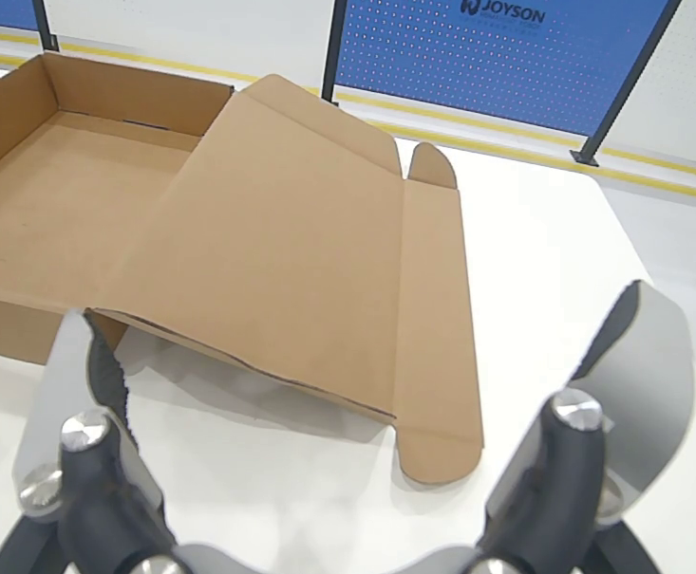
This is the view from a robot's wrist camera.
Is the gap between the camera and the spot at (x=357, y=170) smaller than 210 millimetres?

nope

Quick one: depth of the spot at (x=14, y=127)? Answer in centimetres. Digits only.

43.6

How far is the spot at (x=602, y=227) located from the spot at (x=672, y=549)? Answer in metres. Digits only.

0.353

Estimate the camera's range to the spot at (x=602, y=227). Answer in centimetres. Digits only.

53.0

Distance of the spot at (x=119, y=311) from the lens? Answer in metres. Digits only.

0.256

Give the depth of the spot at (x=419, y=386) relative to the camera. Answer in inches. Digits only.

13.0

